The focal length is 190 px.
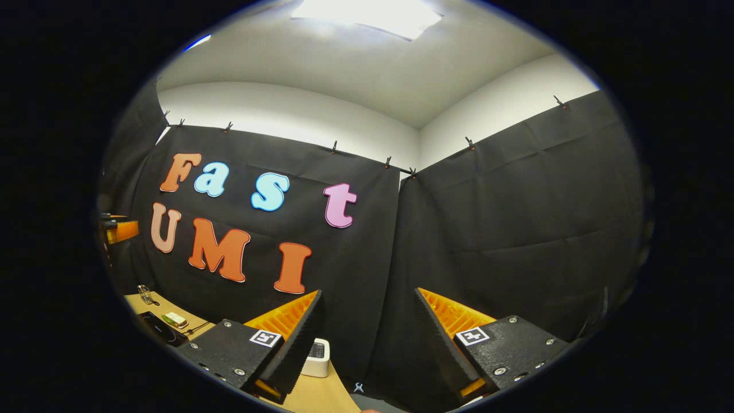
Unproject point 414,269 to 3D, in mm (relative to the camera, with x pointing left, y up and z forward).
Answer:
(-245, -241, 851)

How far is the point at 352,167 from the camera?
1.044 m

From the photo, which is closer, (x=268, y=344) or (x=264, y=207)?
(x=268, y=344)

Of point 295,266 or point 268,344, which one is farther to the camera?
point 295,266

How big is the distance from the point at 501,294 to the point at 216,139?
1.744 m

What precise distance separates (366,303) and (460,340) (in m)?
0.881

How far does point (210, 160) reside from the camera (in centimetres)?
79.5

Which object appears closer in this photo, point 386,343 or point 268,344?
point 268,344

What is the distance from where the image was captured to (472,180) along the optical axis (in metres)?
0.700

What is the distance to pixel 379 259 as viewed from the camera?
92.2 centimetres

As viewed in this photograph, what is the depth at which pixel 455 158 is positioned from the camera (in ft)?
2.738

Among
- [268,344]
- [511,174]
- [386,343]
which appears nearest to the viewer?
[268,344]

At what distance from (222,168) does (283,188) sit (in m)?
0.433

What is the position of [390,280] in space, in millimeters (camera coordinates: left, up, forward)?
(-142, -334, 942)

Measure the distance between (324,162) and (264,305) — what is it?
934 millimetres

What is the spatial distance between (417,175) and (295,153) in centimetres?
74.2

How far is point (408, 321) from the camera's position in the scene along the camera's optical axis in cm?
73.7

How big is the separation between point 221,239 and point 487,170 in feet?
4.138

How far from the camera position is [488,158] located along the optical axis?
0.638 metres

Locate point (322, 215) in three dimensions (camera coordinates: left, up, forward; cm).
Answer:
(19.8, 5.1, 90.8)

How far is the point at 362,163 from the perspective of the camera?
1073 mm

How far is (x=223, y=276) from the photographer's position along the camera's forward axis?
708mm

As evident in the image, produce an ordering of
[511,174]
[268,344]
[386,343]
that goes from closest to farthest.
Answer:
[268,344] → [511,174] → [386,343]
